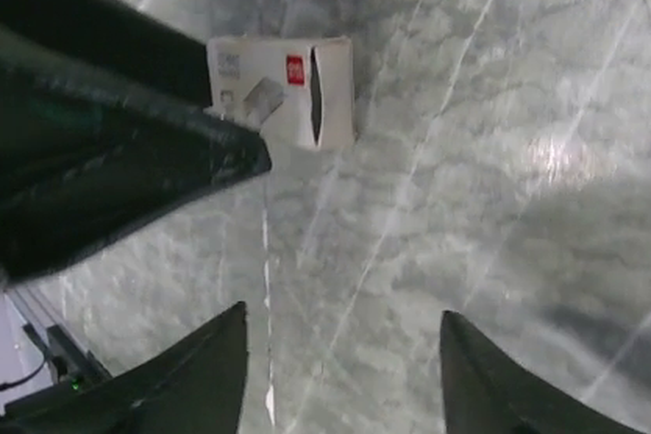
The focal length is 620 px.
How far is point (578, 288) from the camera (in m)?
0.147
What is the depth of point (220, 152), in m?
0.178
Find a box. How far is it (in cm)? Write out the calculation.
Position in the image: (284, 88)
Edges: (281, 39), (281, 139)
Size in pixels = 139 − 39 = 100 px
True size ≈ 3.0 cm
Depth = focal length × true size / size in pixels = 620 × 3.0 / 100 = 18.6 cm
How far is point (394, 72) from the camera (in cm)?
17.2
